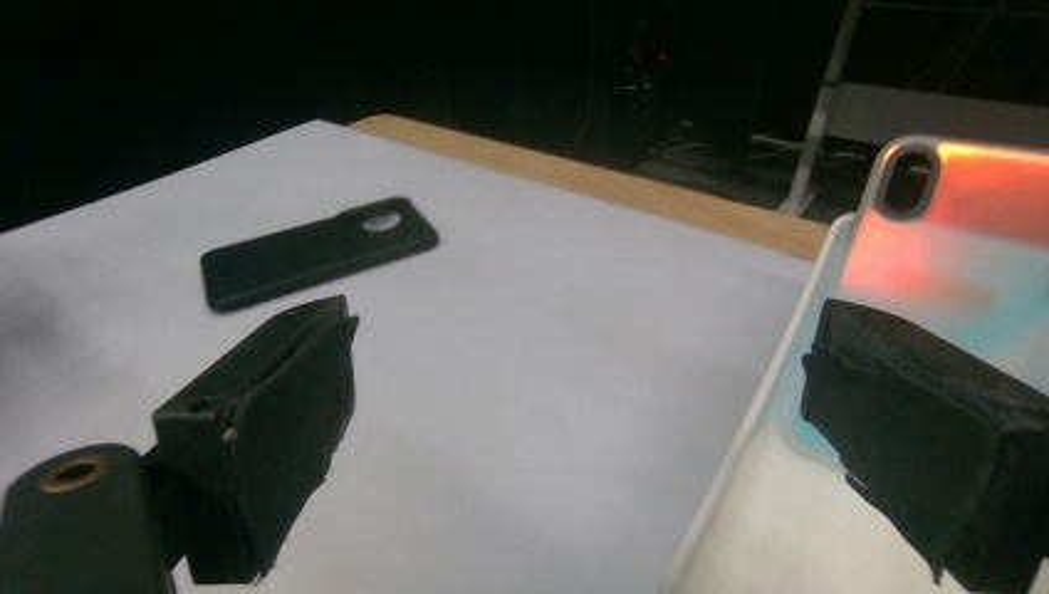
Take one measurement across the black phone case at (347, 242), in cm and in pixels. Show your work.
True span ≈ 15.8 cm
Edges: (206, 284), (424, 220)
Apparent span = √((424 - 206)² + (284 - 220)²) = 227 px
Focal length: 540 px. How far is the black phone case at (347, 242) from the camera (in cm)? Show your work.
Distance = focal length · true span / apparent span = 540 · 15.8 / 227 = 37.6 cm
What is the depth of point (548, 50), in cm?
144.8
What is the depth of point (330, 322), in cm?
8.4
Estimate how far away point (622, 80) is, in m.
1.713
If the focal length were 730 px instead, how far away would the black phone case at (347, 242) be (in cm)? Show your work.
Distance = focal length · true span / apparent span = 730 · 15.8 / 227 = 50.8 cm
